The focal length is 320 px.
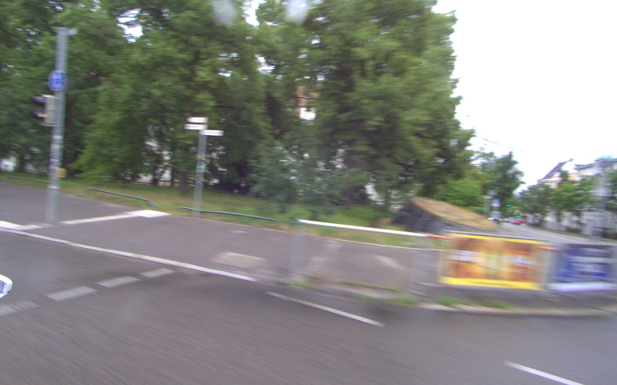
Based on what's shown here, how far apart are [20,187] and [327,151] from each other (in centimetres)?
1231

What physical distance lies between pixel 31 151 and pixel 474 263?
19169 mm

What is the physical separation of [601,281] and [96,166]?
18.2 m

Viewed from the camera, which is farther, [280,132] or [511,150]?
[511,150]

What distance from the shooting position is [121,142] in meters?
14.9

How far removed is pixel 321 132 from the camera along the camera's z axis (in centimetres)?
1116

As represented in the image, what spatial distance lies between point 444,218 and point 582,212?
5709 cm

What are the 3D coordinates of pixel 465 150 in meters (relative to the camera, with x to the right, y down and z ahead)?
(9.25, -2.92, 18.82)

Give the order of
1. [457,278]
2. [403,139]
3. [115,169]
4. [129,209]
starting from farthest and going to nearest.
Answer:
1. [115,169]
2. [403,139]
3. [129,209]
4. [457,278]

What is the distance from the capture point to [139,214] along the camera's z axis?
31.0 feet

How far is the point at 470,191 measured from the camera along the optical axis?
24.8 m

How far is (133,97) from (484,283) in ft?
40.9

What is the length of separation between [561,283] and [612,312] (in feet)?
2.79

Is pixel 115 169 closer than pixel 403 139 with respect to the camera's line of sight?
No

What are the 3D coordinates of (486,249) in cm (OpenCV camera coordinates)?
(301, 80, 541)

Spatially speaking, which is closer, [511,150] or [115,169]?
[115,169]

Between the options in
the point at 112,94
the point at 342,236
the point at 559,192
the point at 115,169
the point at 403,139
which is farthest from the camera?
the point at 559,192

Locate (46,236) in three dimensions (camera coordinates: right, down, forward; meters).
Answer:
(-5.21, 0.68, 6.28)

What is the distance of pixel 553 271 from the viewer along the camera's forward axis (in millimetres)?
5695

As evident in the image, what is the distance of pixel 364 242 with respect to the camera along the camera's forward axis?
358 inches

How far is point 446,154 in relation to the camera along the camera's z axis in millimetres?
18336

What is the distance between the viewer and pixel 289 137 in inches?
754

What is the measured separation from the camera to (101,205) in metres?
10.5
